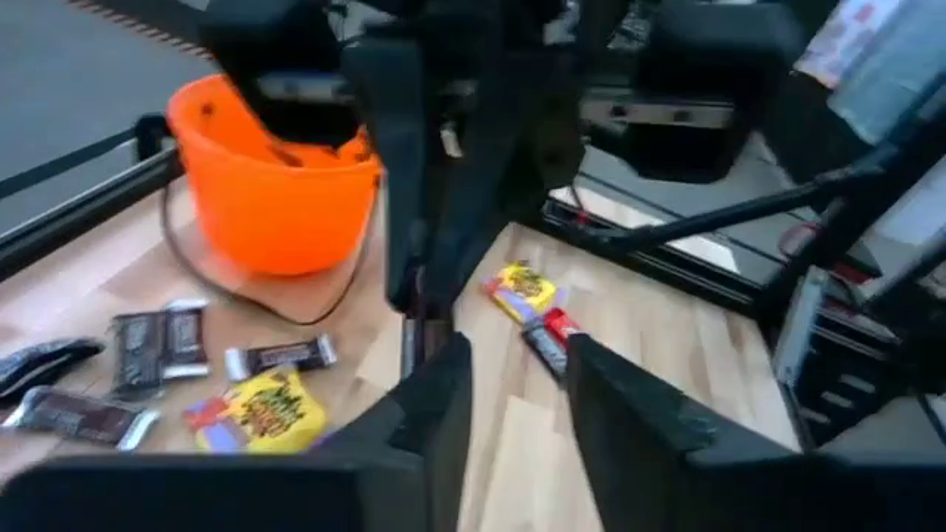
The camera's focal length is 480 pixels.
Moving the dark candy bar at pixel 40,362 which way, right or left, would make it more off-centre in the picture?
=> left
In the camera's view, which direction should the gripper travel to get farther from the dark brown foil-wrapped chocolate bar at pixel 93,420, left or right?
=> right
